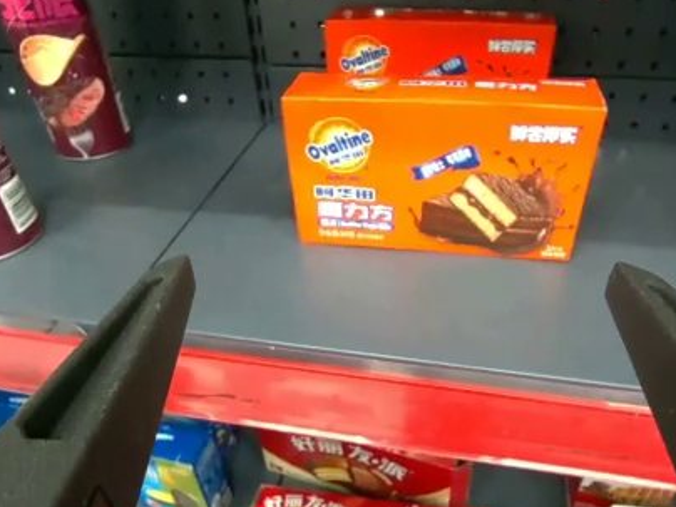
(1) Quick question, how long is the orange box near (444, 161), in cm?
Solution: I'd guess 17.9 cm.
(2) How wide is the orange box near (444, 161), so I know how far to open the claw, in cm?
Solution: Around 10.6 cm across.
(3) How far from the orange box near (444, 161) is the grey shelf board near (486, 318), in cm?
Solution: I'd say 9.5 cm.
